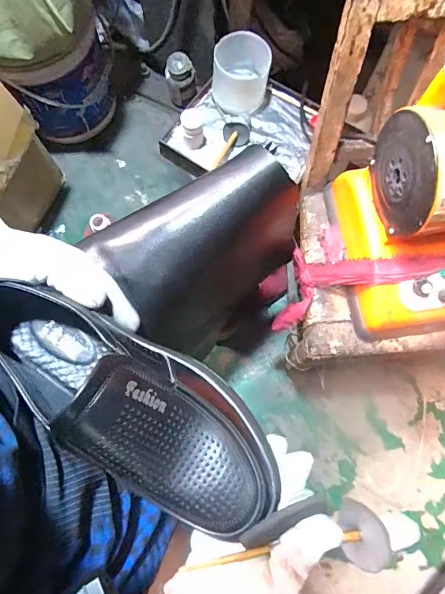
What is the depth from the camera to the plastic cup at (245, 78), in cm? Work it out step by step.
Opposite edges: (241, 30), (241, 116)
Real span parallel to the image plane ~ 13.7 cm
Apparent span = 116 - 30 = 86 px
Focal length ~ 380 px
Distance = focal length * real span / apparent span = 380 * 13.7 / 86 = 60.5 cm
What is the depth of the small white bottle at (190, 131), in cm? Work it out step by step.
Opposite edges: (189, 108), (195, 150)
Real span parallel to the image plane ~ 6.7 cm
Apparent span = sqrt((195 - 189)**2 + (150 - 108)**2) = 42 px
Distance = focal length * real span / apparent span = 380 * 6.7 / 42 = 60.6 cm
